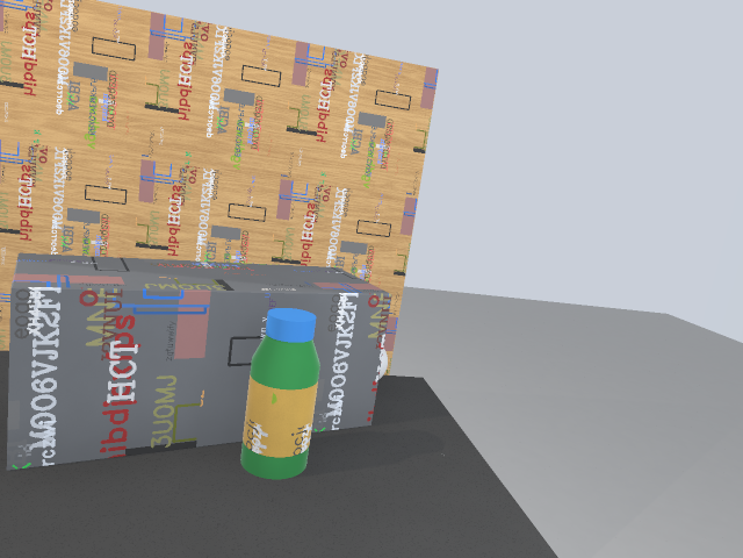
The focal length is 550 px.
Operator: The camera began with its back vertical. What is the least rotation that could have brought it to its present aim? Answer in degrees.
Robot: Approx. 11 deg.
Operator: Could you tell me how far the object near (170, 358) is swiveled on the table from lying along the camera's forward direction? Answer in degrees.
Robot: Approx. 59 deg.
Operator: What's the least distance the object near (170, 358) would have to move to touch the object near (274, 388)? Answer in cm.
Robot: Approx. 0.7 cm.
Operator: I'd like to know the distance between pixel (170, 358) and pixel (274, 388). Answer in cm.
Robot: Approx. 6.9 cm.
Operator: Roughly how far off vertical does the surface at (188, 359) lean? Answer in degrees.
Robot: Approx. 0 deg.
